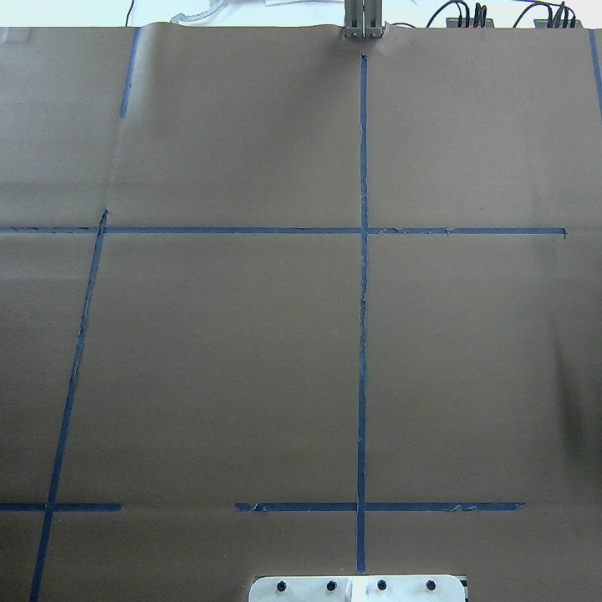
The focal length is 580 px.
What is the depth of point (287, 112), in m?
0.975
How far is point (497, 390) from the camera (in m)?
0.816
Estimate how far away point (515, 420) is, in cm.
79.6
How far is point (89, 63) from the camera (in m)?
1.011
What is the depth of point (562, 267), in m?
0.884
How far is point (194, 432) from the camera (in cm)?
79.0
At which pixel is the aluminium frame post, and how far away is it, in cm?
(363, 19), 99.3 cm
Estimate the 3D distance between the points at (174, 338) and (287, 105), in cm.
42.9
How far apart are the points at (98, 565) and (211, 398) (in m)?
0.242
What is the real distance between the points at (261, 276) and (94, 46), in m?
0.541
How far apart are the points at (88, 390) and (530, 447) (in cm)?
60.9
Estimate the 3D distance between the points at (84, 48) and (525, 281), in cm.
85.2
